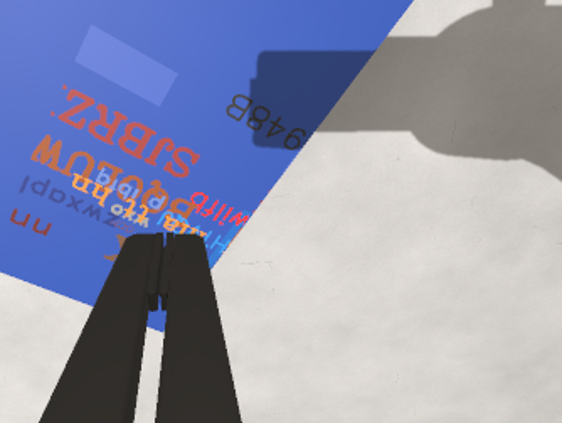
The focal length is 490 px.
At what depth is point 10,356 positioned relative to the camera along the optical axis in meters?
0.242

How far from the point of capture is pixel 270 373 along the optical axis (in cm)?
27.5

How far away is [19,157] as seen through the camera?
167 mm

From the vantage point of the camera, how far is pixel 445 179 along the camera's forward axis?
0.220 metres

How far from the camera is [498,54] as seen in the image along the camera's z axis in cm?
19.2

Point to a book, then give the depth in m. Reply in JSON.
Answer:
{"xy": [135, 26], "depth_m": 0.150}
